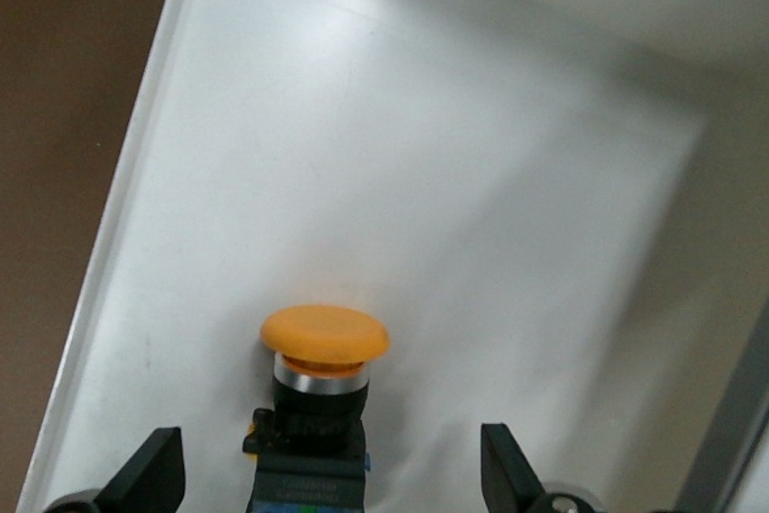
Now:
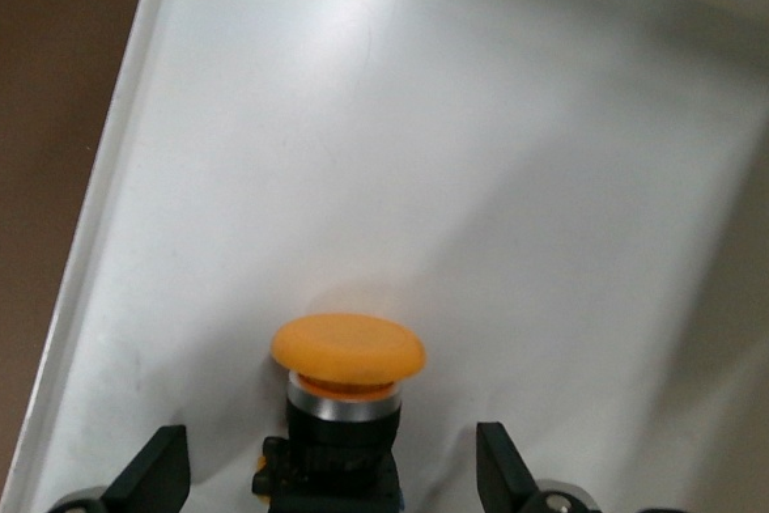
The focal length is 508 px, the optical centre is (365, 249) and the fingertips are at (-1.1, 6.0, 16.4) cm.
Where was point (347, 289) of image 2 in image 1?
[326, 285]
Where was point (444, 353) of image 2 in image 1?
[405, 339]
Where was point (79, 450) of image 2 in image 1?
[98, 417]
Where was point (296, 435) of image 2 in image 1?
[280, 405]
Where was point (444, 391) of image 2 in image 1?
[405, 370]
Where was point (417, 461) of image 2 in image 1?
[381, 428]
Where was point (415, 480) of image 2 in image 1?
[379, 444]
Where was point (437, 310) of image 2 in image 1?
[402, 303]
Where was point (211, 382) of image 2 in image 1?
[209, 360]
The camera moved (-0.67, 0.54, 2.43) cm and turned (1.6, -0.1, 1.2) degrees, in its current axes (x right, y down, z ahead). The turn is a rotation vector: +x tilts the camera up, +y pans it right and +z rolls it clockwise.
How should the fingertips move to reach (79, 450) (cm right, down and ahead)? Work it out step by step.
In image 1: (98, 417)
Lens distortion: small
Corrected for the turn = (98, 417) rotated by (-1.6, 0.1, -1.2) degrees = (100, 438)
Disparity in x = 100 − 79 = 21 px
Pixels from centre = 100 − 365 = -265 px
Depth = (focal length × move right − pixels from centre × move ahead) ÷ disparity = (508 × (-0.67) − (-265) × 2.43) ÷ 21 = (-340.36 − (-643.95)) ÷ 21 = 303.59 ÷ 21 = 14.5 cm
Right of the camera ≈ -8.3 cm
Down from the camera ≈ 5.8 cm
From the fingertips = (right, down, depth) − fingertips = (-8.3, 5.8, 14.5) − (-1.1, 6.0, 16.4) = (-7.2, -0.2, -1.9) cm
If I closed now, would that point be between the fingertips? no
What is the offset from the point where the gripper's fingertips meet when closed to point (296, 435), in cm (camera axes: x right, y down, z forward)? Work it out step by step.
In image 1: (280, 405)
Lens distortion: small, but the point shifts too little to triangulate reliably
Estimated depth ≈ 12.2 cm
Right of the camera = (x − centre x) × depth ÷ focal length = (296 − 365) × 12.2 ÷ 508 = -1.7 cm
Down from the camera = (y − centre y) × depth ÷ focal length = (435 − 249) × 12.2 ÷ 508 = 4.5 cm
From the fingertips = (right, down, depth) − fingertips = (-1.7, 4.5, 12.2) − (-1.1, 6.0, 16.4) = (-0.6, -1.5, -4.2) cm
If I closed now, would that point be between the fingertips? no
